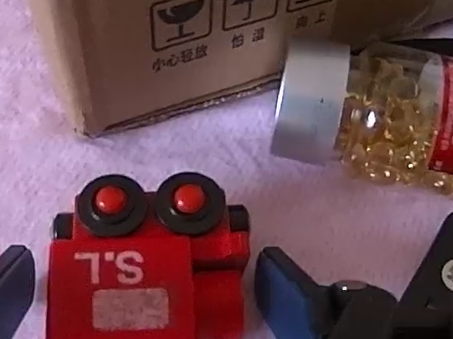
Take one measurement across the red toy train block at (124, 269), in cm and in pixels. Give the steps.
Actual size ~ 4.6 cm
Edge pixels: (48, 268), (241, 273)
Apparent size = sqrt((241 - 48)**2 + (273 - 268)**2) = 193 px
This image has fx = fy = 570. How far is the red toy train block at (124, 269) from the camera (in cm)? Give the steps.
Distance = focal length * actual size / apparent size = 570 * 4.6 / 193 = 13.6 cm
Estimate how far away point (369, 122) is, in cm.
15.4
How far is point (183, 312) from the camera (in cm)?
12.2
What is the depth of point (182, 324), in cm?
12.1
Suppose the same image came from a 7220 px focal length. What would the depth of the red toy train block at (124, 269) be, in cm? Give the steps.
Distance = focal length * actual size / apparent size = 7220 * 4.6 / 193 = 172.1 cm
